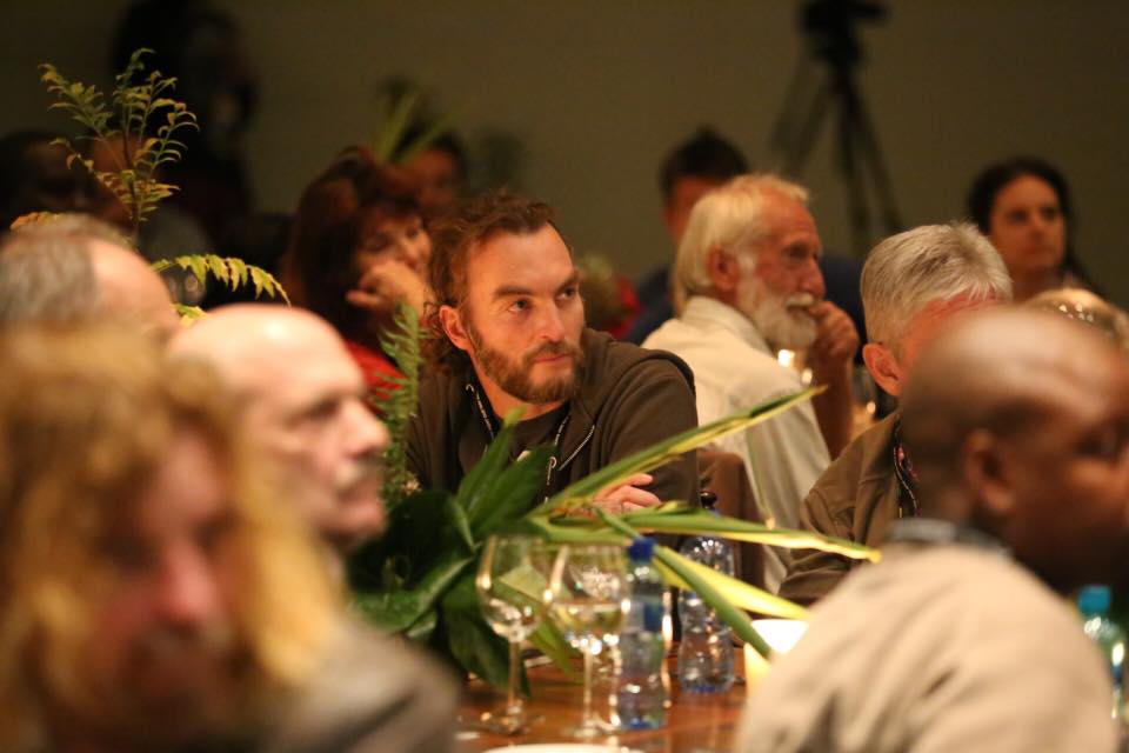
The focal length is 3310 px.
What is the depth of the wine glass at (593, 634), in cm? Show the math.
Endpoints: (589, 544), (579, 737)
Real span ≈ 23.1 cm
Apparent span = √((589 − 579)² + (737 − 544)²) = 193 px
Distance from the camera = focal length × real span ÷ apparent span = 3310 × 23.1 ÷ 193 = 396.2 cm
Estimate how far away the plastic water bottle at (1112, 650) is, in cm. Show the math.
Endpoints: (1083, 588), (1125, 713)
Real span ≈ 17.2 cm
Apparent span = √((1125 − 1083)² + (713 − 588)²) = 132 px
Distance from the camera = focal length × real span ÷ apparent span = 3310 × 17.2 ÷ 132 = 431.3 cm
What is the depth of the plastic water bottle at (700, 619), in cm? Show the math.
Endpoints: (707, 492), (706, 693)
Real span ≈ 28.1 cm
Apparent span = √((707 − 706)² + (693 − 492)²) = 201 px
Distance from the camera = focal length × real span ÷ apparent span = 3310 × 28.1 ÷ 201 = 462.7 cm
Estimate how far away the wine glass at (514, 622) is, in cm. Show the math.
Endpoints: (515, 535), (497, 732)
Real span ≈ 23.8 cm
Apparent span = √((515 − 497)² + (732 − 535)²) = 198 px
Distance from the camera = focal length × real span ÷ apparent span = 3310 × 23.8 ÷ 198 = 397.9 cm
